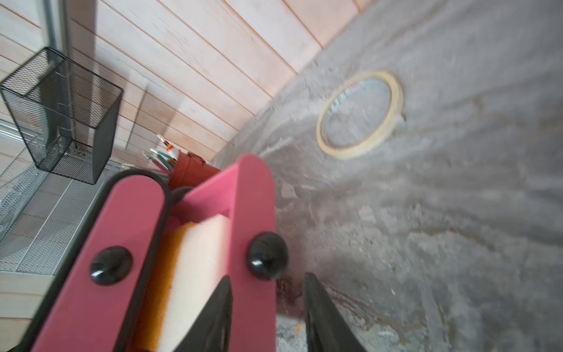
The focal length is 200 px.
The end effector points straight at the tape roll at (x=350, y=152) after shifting 7.8 centimetres right and 2.0 centimetres up.
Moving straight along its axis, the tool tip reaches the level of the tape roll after 12.0 centimetres.
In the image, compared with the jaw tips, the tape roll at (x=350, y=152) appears higher.
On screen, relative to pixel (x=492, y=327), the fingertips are higher.
